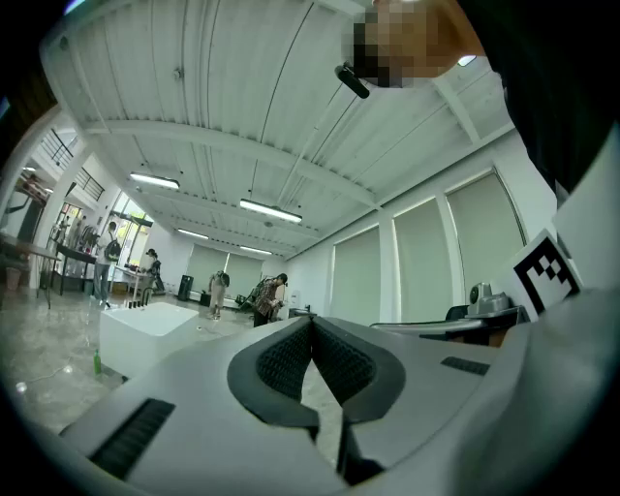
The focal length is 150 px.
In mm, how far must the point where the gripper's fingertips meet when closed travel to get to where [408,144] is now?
2192

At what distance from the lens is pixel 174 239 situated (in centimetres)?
456.9

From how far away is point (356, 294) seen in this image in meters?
2.74

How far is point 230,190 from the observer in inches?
103.70

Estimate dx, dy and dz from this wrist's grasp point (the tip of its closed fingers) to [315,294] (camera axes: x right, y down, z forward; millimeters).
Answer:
(142, 1239, 3769)

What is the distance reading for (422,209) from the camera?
74.68 inches

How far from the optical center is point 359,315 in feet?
8.24

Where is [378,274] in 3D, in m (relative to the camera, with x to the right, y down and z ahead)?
(1.196, 0.474, 2.408)

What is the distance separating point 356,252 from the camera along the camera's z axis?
9.982ft

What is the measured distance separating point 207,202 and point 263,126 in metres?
2.39

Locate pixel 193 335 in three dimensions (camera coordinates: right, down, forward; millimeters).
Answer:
(-1857, 1409, 1766)

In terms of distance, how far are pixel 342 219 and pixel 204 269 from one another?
17.688 feet

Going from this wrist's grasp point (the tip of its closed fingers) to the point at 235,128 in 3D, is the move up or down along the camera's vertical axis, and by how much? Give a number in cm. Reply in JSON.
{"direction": "up", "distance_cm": 155.0}

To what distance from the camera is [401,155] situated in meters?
1.56

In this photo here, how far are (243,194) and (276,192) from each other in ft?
2.37

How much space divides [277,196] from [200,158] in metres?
1.52

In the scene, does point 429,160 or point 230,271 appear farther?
point 230,271

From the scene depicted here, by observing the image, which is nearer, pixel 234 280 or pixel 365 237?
pixel 365 237

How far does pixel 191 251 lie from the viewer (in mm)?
4895

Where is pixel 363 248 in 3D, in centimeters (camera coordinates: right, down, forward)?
(109.9, 1.9, 288.8)

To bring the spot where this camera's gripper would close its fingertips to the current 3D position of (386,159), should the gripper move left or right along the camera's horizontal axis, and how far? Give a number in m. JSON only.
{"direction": "right", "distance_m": 1.016}

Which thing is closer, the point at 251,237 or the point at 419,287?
the point at 419,287

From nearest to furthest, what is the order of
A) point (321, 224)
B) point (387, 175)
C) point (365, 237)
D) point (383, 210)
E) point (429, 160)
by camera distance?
point (429, 160), point (387, 175), point (383, 210), point (365, 237), point (321, 224)

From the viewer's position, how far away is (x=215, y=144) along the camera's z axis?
142.0 centimetres

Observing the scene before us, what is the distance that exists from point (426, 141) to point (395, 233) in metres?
1.45

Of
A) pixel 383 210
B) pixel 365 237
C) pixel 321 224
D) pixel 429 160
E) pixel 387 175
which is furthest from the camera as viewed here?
pixel 321 224

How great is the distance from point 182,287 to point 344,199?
257.54 inches
